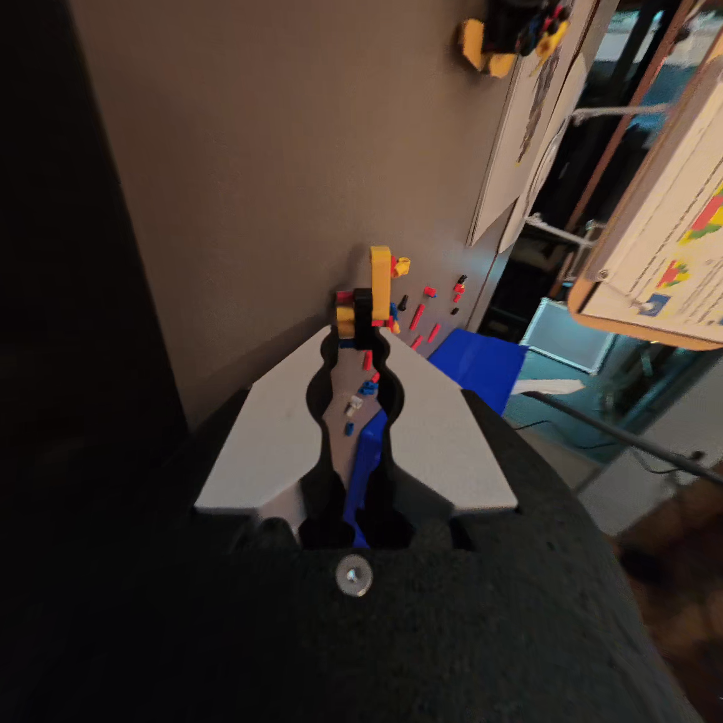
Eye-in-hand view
**Question:** Quick check: how far is the spot at 442,328 from the spot at 96,509?
a: 0.361 m b: 0.199 m
**Answer:** a

**Question:** Looking at this photo, is the spot at 641,527 farther from the camera than the spot at 535,90?
a: No b: Yes
**Answer:** b

**Question:** 8 m — is the spot at 571,480 closer than that to the camera?
a: Yes b: No
**Answer:** a

**Question:** Please tell me the depth of the spot at 276,496 as seen from the camera.
a: 0.065 m b: 0.037 m
**Answer:** a

